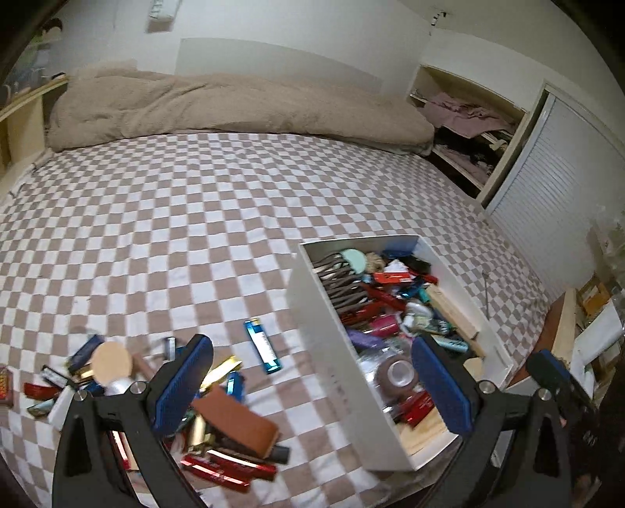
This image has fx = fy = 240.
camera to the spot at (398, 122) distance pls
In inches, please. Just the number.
39.7
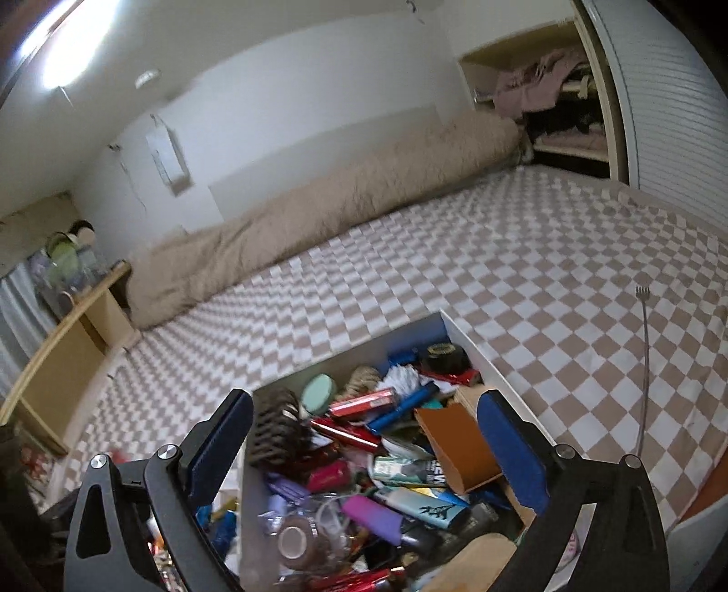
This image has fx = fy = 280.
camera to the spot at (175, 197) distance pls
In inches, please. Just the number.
40.9
